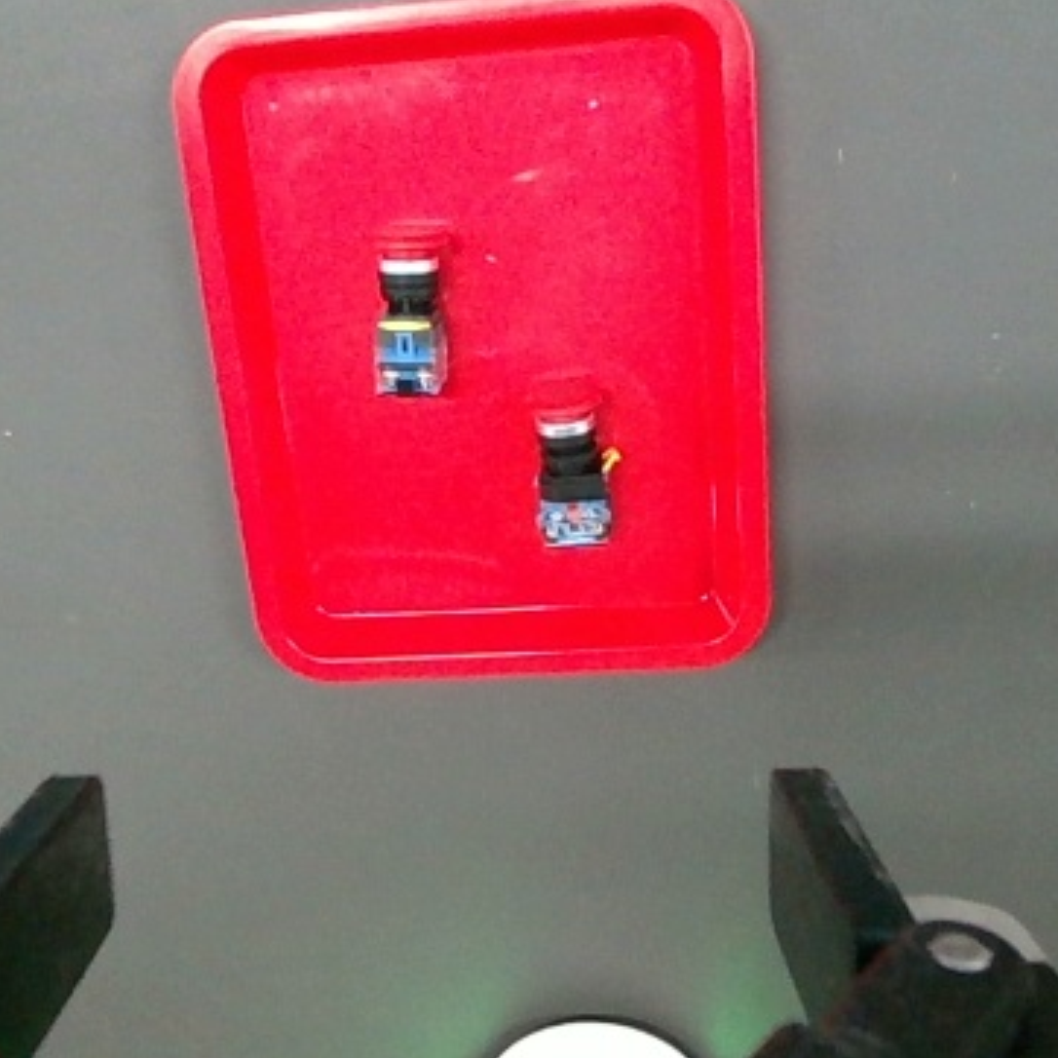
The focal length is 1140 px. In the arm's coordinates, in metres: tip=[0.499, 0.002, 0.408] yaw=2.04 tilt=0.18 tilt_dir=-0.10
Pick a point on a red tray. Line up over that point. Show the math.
Red tray: at (507, 147)
Spot straight below the gripper: (574, 344)
Gap right in the picture ~ -0.031 m
Gap up in the picture ~ 0.096 m
Picture right, in the arm's axes = (cos(yaw), sin(yaw)) = (cos(2.04), sin(2.04)) = (-0.452, 0.892)
Picture up, in the arm's axes = (-sin(yaw), cos(yaw)) = (-0.892, -0.452)
Move = gap right * picture right + gap up * picture up = -0.031 * (-0.452, 0.892) + 0.096 * (-0.892, -0.452) = (-0.072, -0.071) m
Goal = tip + move = (0.499, 0.002) + (-0.072, -0.071) = (0.427, -0.069) m
Length of the move = sqrt((-0.072)**2 + (-0.071)**2) = 0.101 m
Lined up before moving (within 0.02 m)? 0.101 >= 0.02, so no
